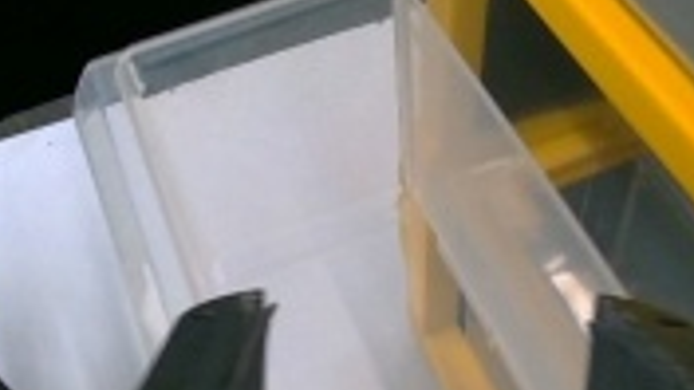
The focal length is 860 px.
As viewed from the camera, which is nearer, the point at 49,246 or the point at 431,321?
the point at 431,321

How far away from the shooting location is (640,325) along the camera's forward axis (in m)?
0.092

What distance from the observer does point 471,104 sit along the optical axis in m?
0.186

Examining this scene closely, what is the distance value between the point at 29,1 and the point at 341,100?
2.067 ft

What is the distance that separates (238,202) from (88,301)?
18.4 cm

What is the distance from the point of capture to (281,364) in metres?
0.366

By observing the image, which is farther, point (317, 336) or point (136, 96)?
point (317, 336)

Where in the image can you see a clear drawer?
(297,218)

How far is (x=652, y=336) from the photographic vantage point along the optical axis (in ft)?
0.293

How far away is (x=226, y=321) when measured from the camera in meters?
0.100

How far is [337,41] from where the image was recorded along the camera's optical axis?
0.209 m

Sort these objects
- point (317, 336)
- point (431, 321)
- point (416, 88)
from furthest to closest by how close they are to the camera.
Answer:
1. point (317, 336)
2. point (431, 321)
3. point (416, 88)

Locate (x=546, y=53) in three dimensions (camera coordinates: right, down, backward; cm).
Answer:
(5.2, -3.7, -23.1)

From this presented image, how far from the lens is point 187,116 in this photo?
204mm

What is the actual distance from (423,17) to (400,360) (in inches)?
8.00

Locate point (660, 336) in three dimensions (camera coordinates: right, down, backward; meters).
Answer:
(0.033, 0.015, -0.089)

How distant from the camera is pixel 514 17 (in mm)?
220

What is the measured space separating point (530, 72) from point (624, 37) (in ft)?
0.256
